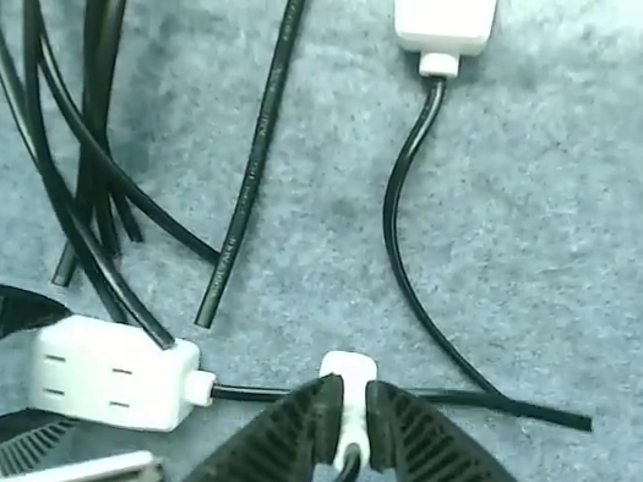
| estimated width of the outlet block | 31 millimeters |
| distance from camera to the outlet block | 170 millimeters |
